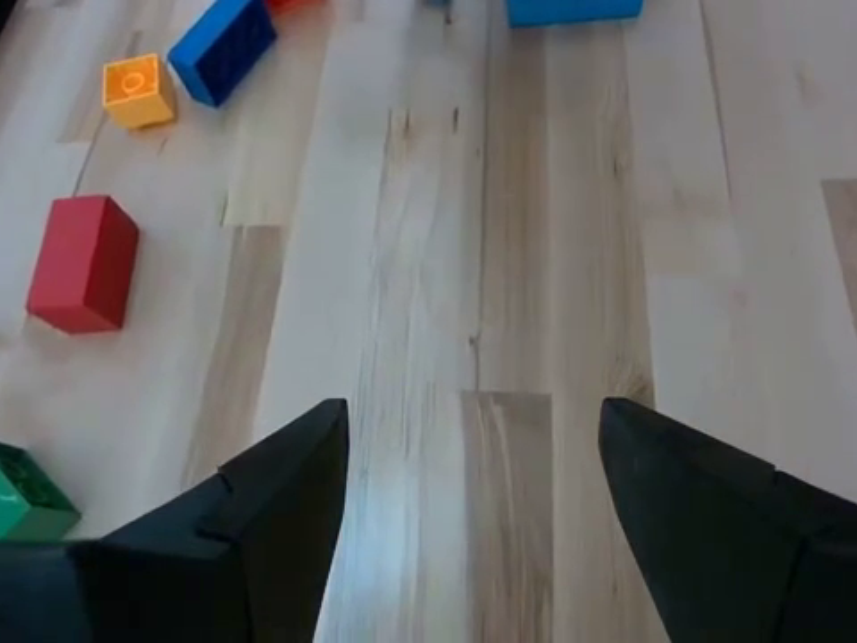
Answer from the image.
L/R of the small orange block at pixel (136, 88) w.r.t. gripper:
Left
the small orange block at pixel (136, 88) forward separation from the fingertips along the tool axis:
25.3cm
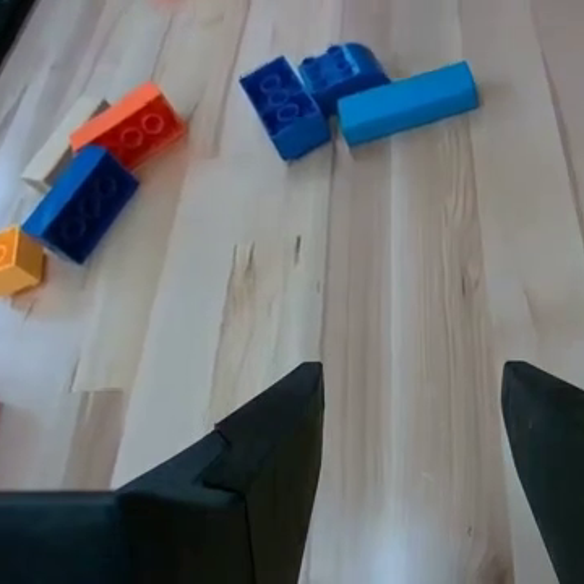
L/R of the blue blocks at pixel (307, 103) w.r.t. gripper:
Left
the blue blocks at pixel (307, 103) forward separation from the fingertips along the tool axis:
22.8cm
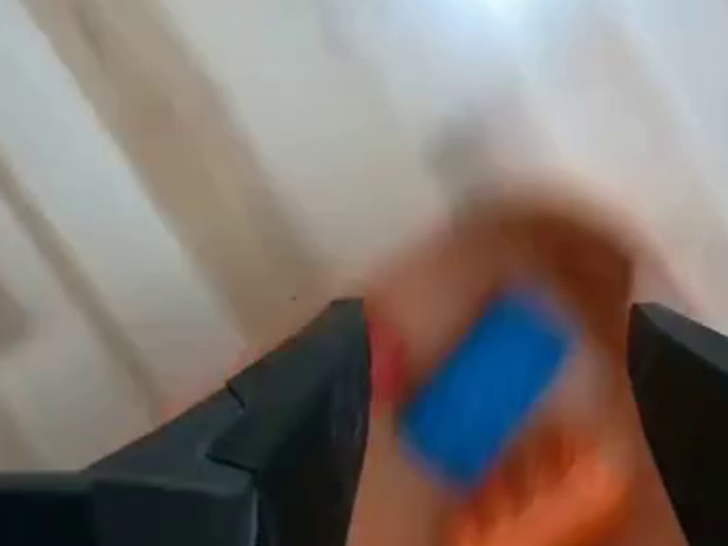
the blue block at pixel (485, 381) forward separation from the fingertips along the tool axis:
11.4cm
